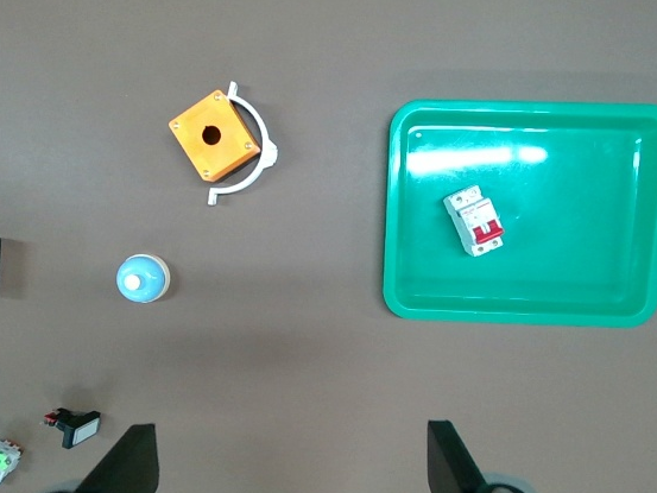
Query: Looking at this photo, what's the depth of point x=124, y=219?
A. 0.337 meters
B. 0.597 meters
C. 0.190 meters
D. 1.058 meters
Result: B.
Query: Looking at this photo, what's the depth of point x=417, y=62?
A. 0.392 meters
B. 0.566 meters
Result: B.
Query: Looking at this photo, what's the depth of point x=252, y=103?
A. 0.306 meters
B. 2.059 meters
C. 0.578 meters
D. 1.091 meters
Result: C.
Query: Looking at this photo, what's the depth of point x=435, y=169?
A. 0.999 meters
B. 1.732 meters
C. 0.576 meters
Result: C.
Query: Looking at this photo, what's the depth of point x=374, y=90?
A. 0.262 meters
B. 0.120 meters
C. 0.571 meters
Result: C.
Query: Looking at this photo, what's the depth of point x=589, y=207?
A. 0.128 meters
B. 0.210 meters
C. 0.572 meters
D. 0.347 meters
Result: C.
